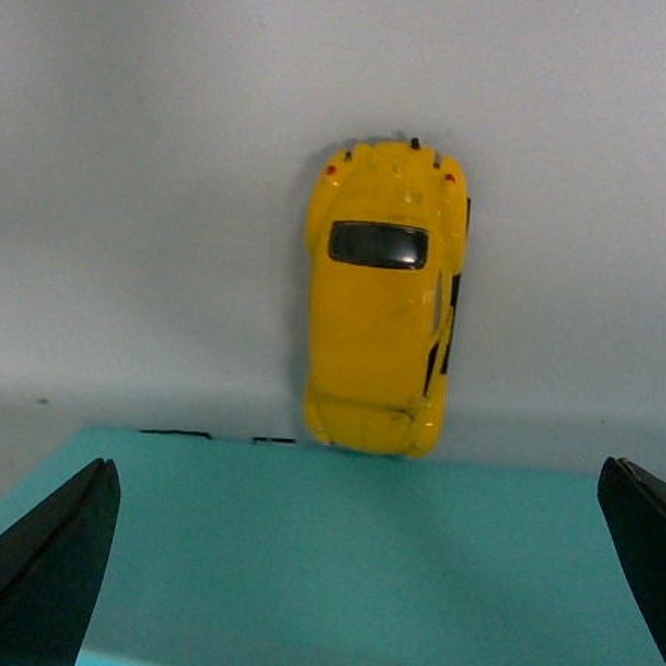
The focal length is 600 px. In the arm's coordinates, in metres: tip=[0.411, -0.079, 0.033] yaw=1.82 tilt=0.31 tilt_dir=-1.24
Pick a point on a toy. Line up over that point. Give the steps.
Toy: pixel (387, 290)
Where the gripper would land: (408, 291)
Offset right in the image ≈ -0.006 m
Offset up in the image ≈ 0.000 m
Image right, in the arm's axes = (cos(yaw), sin(yaw)) = (cos(1.82), sin(1.82)) = (-0.247, 0.969)
Image up, in the arm's axes = (-sin(yaw), cos(yaw)) = (-0.969, -0.247)
Move = offset right × image right + offset up × image up = -0.006 × (-0.247, 0.969) + 0.000 × (-0.969, -0.247) = (0.001, -0.006) m
Goal = tip + move = (0.411, -0.079) + (0.001, -0.006) = (0.412, -0.085) m
Length of the move = √(0.001² + (-0.006)²) = 0.006 m
Lined up before the move (within 0.02 m)? 0.006 < 0.02, so yes
